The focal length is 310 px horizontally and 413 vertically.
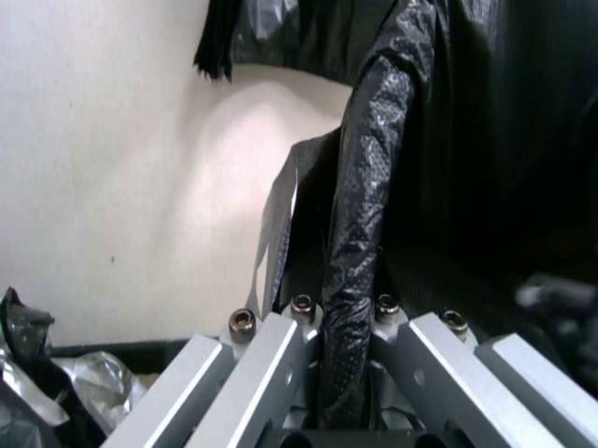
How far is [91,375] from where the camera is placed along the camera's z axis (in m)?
0.36

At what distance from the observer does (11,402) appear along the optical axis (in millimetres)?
296

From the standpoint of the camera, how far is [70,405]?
0.34 meters

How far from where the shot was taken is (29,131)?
0.34 m

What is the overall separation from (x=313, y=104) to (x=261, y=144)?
80mm

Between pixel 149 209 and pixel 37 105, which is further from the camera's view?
pixel 149 209

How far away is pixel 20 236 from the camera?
1.237 ft

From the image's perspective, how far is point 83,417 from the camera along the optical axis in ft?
1.15

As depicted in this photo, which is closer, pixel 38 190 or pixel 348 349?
pixel 348 349

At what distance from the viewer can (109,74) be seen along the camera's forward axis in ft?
1.10

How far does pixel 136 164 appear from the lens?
0.38 metres

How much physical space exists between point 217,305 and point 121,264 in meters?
0.15

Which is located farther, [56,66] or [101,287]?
[101,287]

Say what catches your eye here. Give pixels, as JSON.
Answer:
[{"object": "trash bag", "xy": [361, 206]}]

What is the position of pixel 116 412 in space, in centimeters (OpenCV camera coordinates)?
(-23.1, 17.6, 37.6)

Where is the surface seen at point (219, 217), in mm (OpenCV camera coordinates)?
(-115, -8, 433)

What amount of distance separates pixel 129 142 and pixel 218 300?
218 millimetres

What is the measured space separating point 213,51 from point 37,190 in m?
0.27
